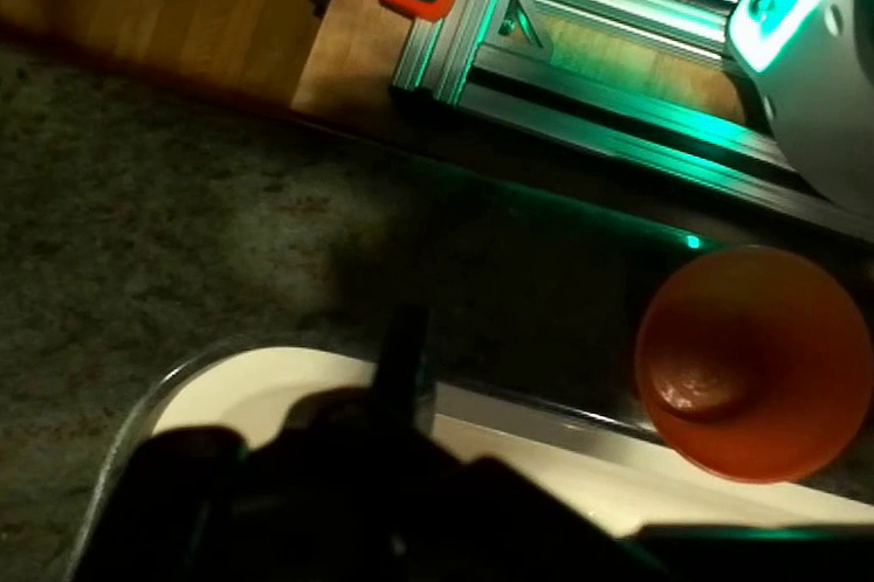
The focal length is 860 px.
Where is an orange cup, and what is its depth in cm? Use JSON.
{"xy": [757, 364], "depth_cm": 35.4}
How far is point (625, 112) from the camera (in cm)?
43.3
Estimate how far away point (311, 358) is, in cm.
37.8
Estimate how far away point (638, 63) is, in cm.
46.7
